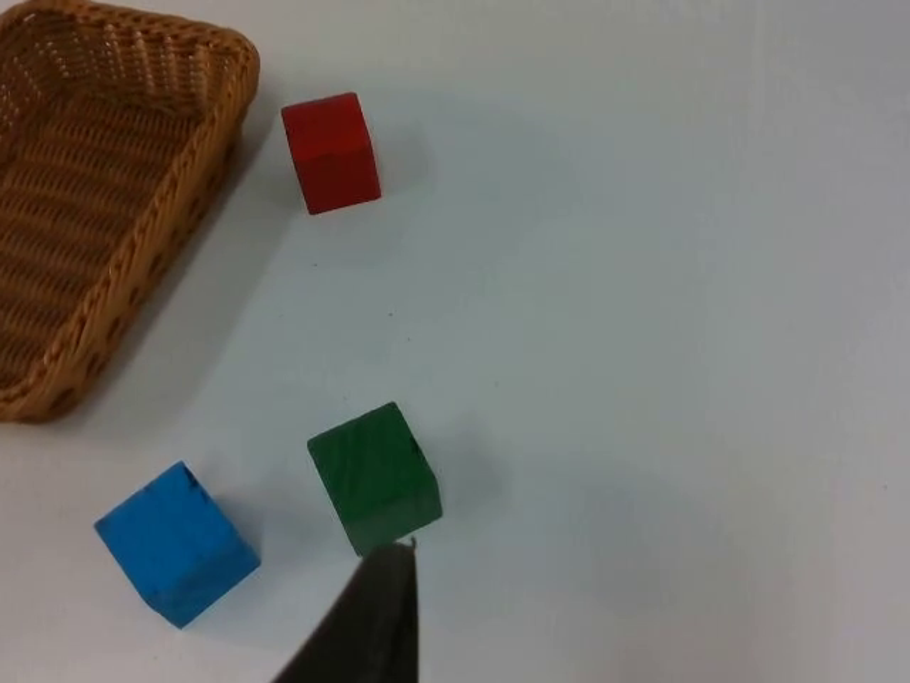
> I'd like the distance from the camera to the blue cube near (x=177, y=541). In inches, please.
15.8 in
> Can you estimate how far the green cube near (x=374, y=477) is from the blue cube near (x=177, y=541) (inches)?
3.7 in
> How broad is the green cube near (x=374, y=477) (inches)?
1.9 in
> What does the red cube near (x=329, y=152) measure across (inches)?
1.9 in
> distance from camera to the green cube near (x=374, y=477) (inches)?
16.1 in
